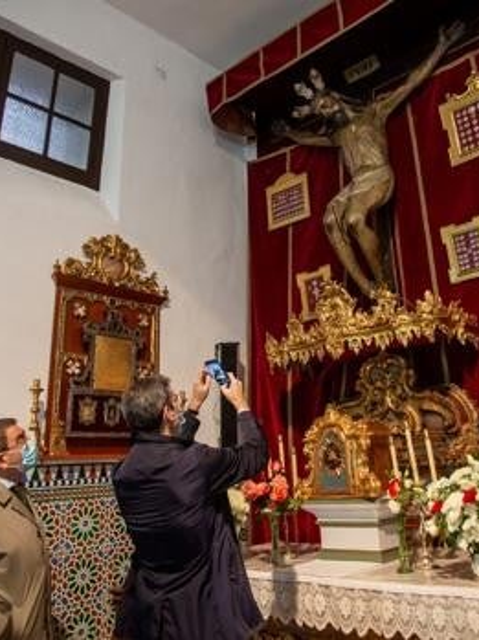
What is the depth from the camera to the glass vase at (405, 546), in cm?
261.7
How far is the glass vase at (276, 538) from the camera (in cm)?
301.6
